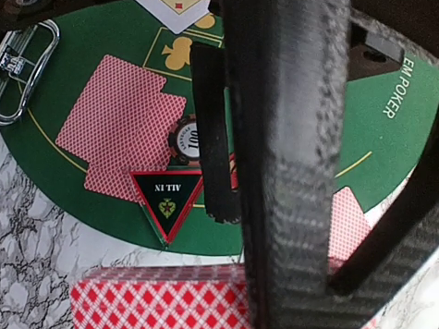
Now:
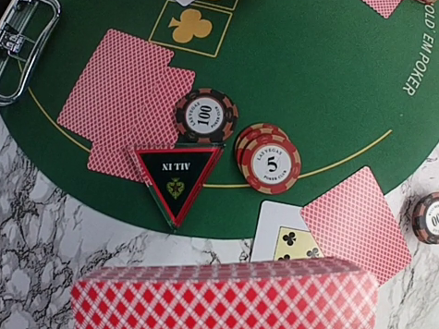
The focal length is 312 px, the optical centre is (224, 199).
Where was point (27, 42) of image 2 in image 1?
[27, 65]
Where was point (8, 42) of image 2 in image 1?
[9, 63]
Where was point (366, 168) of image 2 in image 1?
[346, 188]
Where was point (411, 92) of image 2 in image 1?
[391, 115]
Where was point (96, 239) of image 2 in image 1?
[92, 255]
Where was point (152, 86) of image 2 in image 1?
[146, 111]
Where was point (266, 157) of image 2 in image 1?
hidden
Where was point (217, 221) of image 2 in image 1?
[206, 239]
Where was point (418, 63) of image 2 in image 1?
[398, 87]
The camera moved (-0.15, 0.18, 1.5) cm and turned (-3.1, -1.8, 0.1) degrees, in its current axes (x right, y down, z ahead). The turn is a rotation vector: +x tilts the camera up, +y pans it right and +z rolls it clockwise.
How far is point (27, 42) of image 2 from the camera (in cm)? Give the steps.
Match in image 1: (27, 65)
Lens distortion: too large to triangulate
Estimated depth ≈ 21.0 cm
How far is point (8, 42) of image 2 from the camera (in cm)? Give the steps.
Match in image 1: (9, 63)
Lens distortion: too large to triangulate
Estimated depth ≈ 19.3 cm
